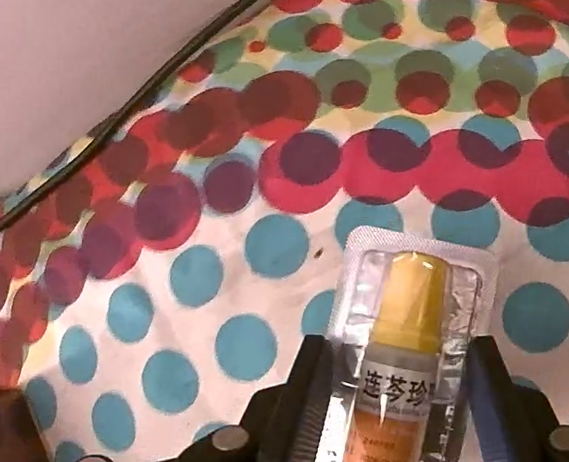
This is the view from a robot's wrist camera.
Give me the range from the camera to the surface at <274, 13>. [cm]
21.1 cm
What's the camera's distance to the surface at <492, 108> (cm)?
16.7 cm
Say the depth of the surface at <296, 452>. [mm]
78 mm
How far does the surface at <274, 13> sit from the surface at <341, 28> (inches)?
1.4 in
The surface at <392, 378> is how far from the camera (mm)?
106 mm
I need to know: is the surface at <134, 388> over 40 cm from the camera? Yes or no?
no
